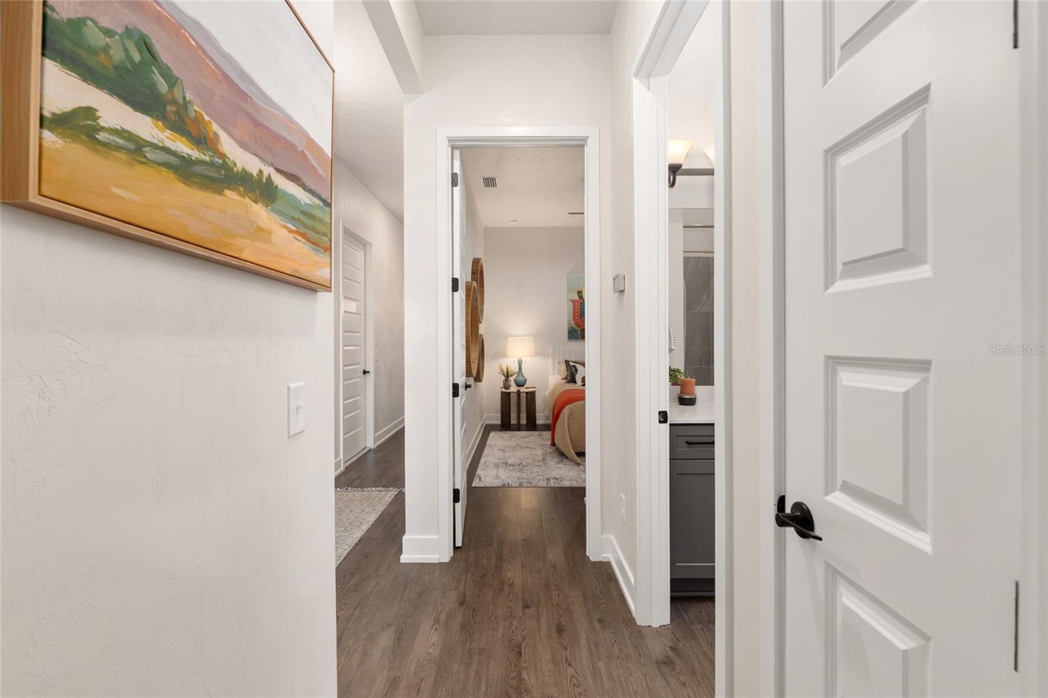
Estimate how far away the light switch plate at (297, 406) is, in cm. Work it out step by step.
Edges: (296, 383), (296, 435)
Physical size ≈ 11.9 cm
Size in the image = 435 - 383 = 52 px
Focal length ≈ 440 px
Depth = focal length * physical size / size in the image = 440 * 11.9 / 52 = 100.7 cm
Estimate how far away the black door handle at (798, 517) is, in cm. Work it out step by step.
Edges: (775, 516), (822, 538)
Physical size ≈ 9.1 cm
Size in the image = sqrt((822 - 775)^2 + (538 - 516)^2) = 52 px
Depth = focal length * physical size / size in the image = 440 * 9.1 / 52 = 77.0 cm
